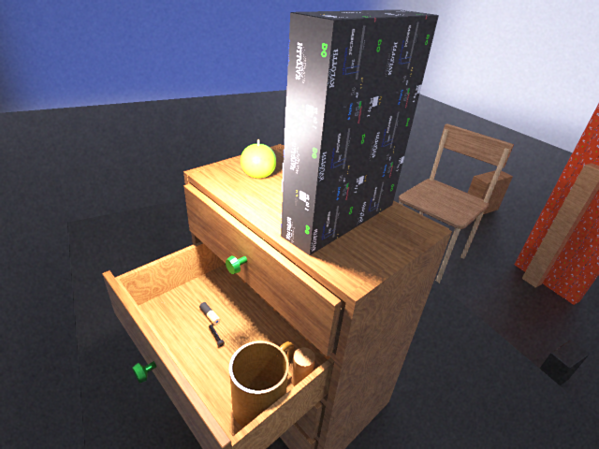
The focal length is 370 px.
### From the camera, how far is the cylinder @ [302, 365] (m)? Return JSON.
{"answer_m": 0.532}

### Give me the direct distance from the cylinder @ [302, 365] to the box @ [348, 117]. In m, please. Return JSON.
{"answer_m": 0.349}

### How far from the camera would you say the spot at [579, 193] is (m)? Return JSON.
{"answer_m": 2.037}

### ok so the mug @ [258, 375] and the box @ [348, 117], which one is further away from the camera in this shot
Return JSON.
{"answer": "mug"}

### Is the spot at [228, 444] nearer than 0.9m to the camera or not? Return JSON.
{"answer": true}

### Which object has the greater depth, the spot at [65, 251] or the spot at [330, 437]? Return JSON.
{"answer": "spot at [65, 251]"}

